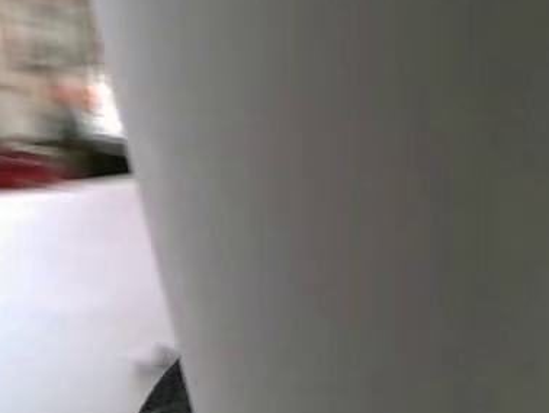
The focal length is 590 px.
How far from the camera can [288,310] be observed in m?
0.05

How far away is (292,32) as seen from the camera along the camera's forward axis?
4.3 centimetres

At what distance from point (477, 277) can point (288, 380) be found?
0.73 inches

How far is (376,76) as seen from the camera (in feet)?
0.14

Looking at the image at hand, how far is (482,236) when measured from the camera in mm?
44

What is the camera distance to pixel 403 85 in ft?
0.14

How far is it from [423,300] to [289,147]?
1.6 centimetres

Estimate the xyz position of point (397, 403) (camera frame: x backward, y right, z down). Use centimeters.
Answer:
(-4.9, 1.1, 1.7)

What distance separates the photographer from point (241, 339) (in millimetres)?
51

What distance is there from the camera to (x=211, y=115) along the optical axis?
46mm

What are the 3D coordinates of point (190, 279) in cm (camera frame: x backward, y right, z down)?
(-5.3, -0.7, 0.7)

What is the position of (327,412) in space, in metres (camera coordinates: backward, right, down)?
(-0.051, 0.005, 0.018)

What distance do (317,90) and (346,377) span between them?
0.93 inches

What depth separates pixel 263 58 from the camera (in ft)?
0.14

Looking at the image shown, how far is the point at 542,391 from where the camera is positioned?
48 millimetres

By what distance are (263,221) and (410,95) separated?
0.01 m
